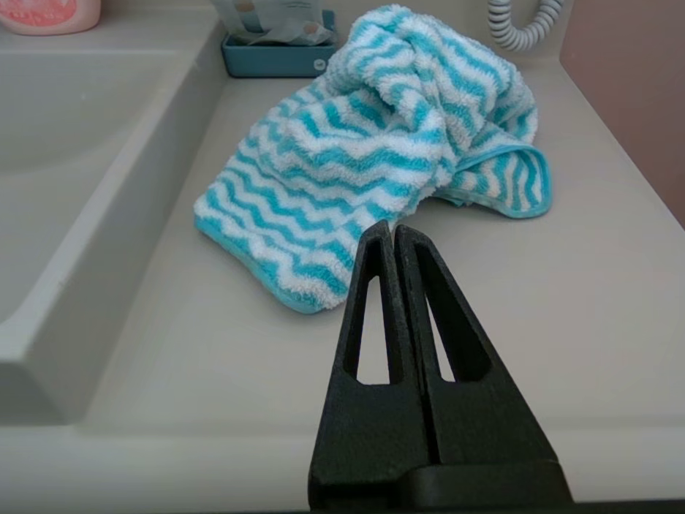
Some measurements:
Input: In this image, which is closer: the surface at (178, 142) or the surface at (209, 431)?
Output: The surface at (209, 431), I think.
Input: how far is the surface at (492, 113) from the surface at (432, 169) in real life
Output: Straight line: 11.2 cm.
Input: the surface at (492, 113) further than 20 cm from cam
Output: yep
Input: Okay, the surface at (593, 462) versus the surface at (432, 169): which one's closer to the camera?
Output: Going with the surface at (593, 462).
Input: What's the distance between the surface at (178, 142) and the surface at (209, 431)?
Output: Best guess: 22.6 cm.
